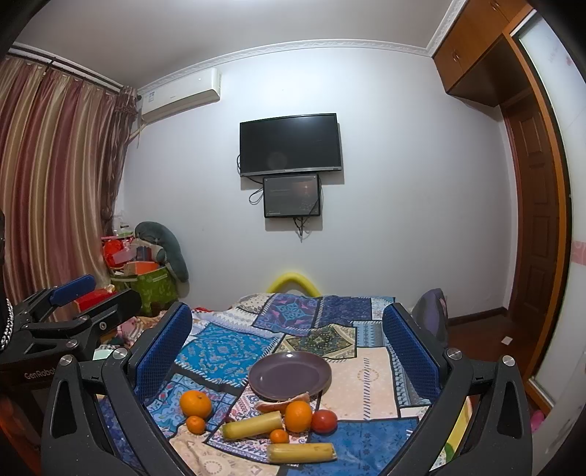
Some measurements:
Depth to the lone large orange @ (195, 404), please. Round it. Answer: ~32 centimeters.
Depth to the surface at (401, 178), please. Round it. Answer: ~145 centimeters.
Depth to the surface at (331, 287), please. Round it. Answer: ~162 centimeters.
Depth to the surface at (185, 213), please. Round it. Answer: ~174 centimeters.
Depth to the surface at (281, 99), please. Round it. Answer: ~152 centimeters.
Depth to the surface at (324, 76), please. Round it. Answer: ~144 centimeters.
